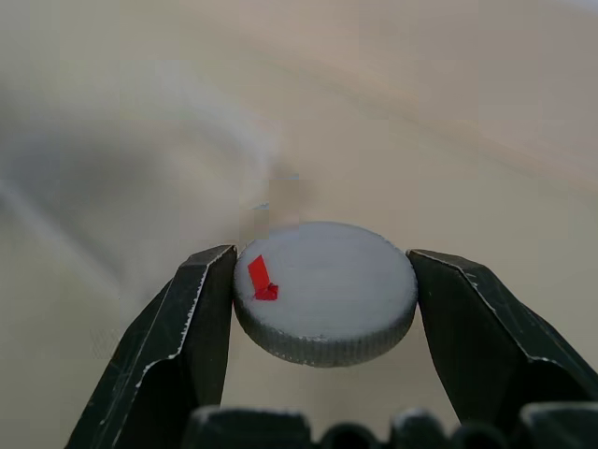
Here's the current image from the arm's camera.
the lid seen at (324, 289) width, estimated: 0.043 metres
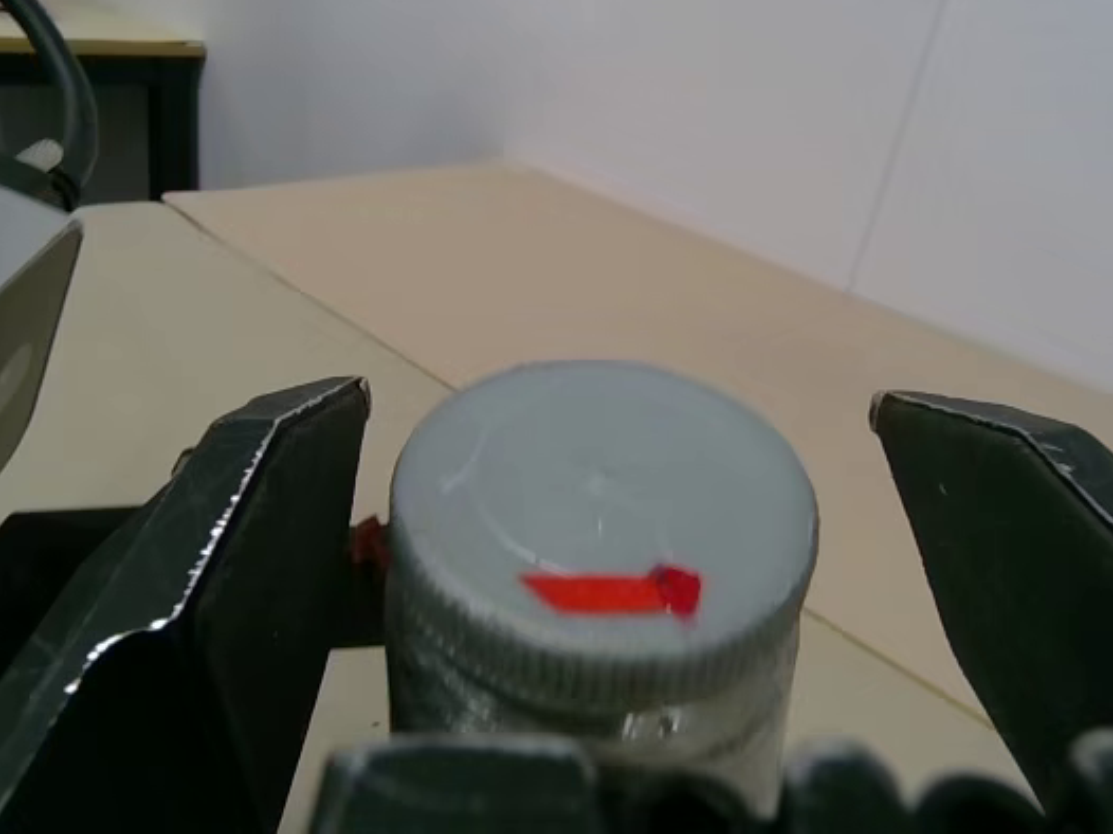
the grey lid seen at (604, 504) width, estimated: 0.042 metres
